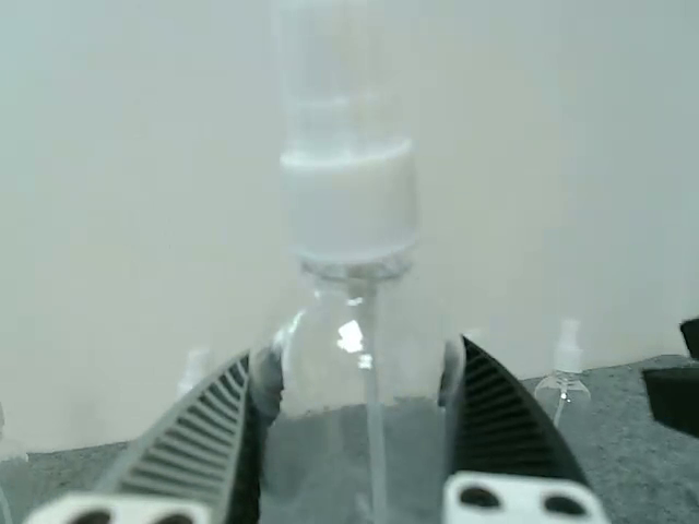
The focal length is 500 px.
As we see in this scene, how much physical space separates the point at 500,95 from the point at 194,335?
37.3 cm

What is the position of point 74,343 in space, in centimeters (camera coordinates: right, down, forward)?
(-24.3, 7.9, 45.7)

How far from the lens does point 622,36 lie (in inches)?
19.14

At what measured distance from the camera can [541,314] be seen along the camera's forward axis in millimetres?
581

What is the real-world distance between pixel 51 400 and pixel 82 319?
0.09 metres

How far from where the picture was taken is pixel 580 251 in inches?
22.33

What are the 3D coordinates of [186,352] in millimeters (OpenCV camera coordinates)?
(-152, 94, 493)

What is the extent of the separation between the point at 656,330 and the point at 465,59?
1.519 feet

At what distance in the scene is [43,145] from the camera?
398 mm

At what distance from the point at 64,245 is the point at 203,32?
0.703 ft

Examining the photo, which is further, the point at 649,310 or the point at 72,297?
the point at 649,310

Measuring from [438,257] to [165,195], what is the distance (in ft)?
0.89

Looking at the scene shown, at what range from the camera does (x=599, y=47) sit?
483 millimetres

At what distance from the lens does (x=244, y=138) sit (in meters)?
0.44

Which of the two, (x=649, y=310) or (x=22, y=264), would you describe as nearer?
(x=22, y=264)

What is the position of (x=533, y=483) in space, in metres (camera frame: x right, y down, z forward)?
(0.028, 0.033, 0.073)

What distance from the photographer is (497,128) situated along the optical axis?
0.48 metres

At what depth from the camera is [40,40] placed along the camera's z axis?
1.227 ft

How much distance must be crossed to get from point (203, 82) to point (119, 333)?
242 millimetres

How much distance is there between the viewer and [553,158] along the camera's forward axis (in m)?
0.51
